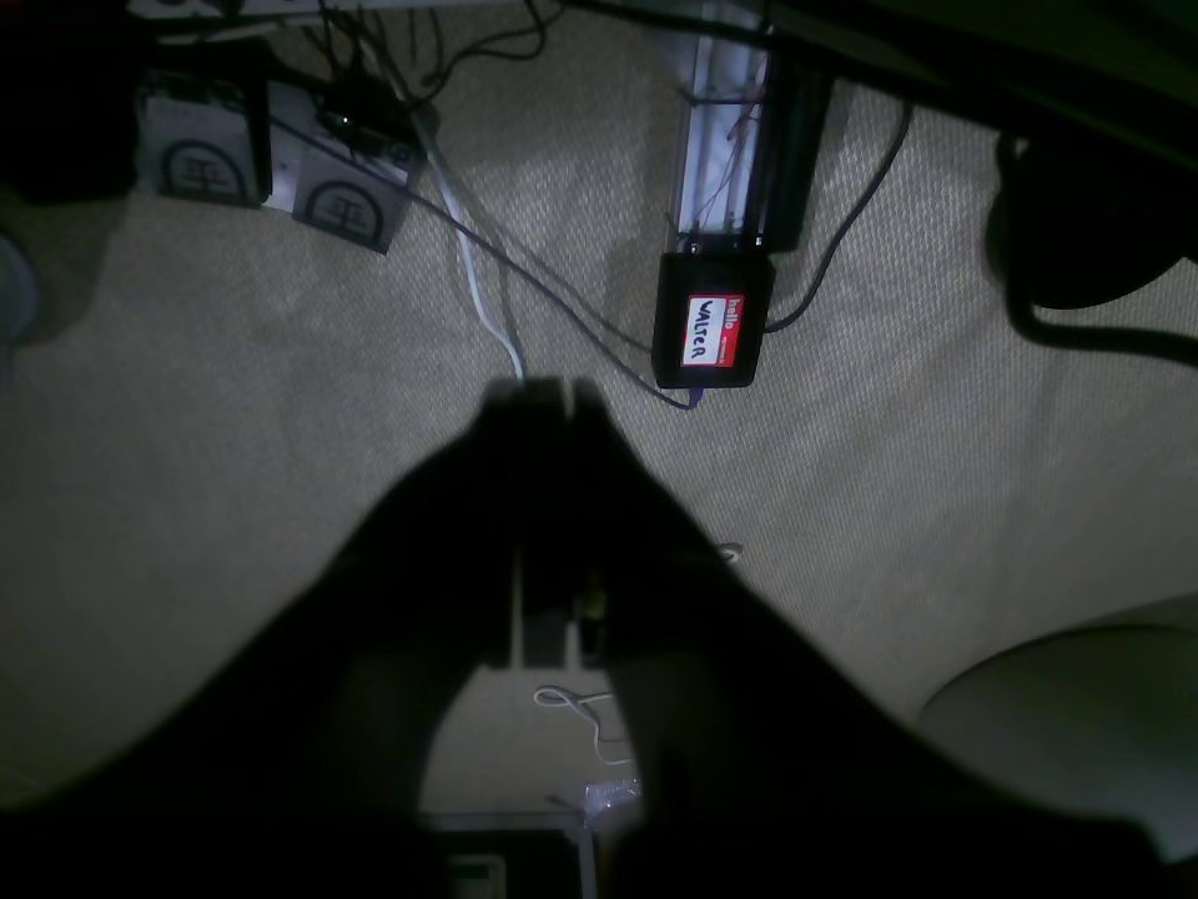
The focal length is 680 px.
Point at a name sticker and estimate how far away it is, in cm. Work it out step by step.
Location: (713, 329)
Endpoints: (708, 368), (716, 294)
Size in the image = √((716 − 708)² + (368 − 294)²) = 74 px
Real size ≈ 6.7 cm
Distance = focal length × real size / size in the image = 680 × 6.7 / 74 = 61.6 cm
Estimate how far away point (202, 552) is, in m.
0.90
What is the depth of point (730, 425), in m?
0.81
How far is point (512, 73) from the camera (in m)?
0.55
